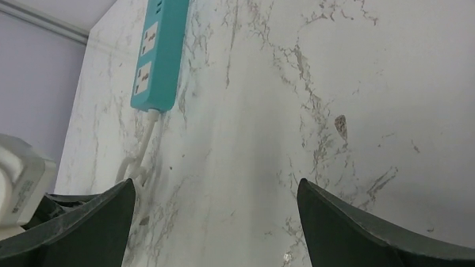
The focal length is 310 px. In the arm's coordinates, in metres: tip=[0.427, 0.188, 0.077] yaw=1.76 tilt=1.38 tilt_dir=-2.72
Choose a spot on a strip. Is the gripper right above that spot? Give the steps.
Strip: at (159, 42)
Spot straight below the gripper: (297, 206)
Gap right in the image ≈ -0.132 m
Gap up in the image ≈ 0.195 m
Image right, in the arm's axes = (cos(yaw), sin(yaw)) = (cos(1.76), sin(1.76)) = (-0.188, 0.982)
Image up, in the arm's axes = (-sin(yaw), cos(yaw)) = (-0.982, -0.188)
Move = gap right * image right + gap up * image up = -0.132 * (-0.188, 0.982) + 0.195 * (-0.982, -0.188) = (-0.167, -0.166) m
New position = tip + move = (0.427, 0.188) + (-0.167, -0.166) = (0.260, 0.022) m
Length of the move = sqrt((-0.167)^2 + (-0.166)^2) = 0.235 m
Lined up (within 0.02 m)? 0.235 >= 0.02, so no
